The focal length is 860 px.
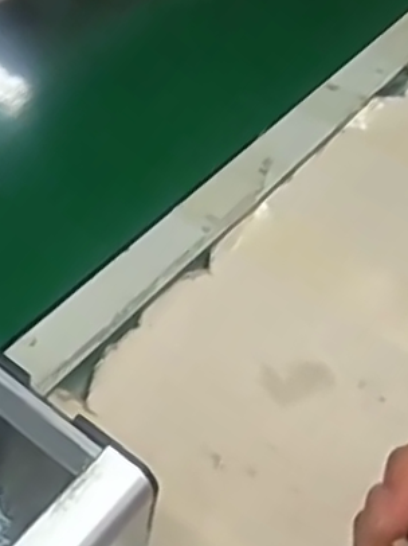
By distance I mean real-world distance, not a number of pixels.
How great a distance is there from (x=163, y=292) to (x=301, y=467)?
13.8cm

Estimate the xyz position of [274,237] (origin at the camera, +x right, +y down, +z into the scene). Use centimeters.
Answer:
(4.9, -2.6, 61.0)

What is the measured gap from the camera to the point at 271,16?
1.34 m

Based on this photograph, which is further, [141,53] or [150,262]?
[141,53]

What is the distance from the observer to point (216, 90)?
144.0 centimetres

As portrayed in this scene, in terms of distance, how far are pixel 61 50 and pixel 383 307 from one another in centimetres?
91.8

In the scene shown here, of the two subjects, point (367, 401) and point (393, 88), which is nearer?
point (367, 401)

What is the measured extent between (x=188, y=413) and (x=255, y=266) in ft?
0.39

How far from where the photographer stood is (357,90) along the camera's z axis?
748 mm

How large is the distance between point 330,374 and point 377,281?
88 millimetres

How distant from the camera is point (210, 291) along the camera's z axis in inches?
22.46

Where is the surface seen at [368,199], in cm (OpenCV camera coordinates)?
(12.3, -5.6, 66.0)

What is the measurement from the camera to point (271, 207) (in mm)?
633

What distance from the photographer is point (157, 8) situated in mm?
1325

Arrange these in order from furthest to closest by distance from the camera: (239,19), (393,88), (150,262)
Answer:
(239,19)
(393,88)
(150,262)

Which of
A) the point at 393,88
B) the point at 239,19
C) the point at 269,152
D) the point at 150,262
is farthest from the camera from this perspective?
the point at 239,19

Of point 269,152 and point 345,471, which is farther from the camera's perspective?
point 269,152

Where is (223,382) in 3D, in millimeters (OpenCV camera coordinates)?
(11, 64, 532)

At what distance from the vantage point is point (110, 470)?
323mm

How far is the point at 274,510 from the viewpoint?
487 mm

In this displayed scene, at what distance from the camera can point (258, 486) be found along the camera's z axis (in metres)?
0.49

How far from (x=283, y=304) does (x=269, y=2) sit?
867 millimetres

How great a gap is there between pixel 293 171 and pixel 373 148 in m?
0.07
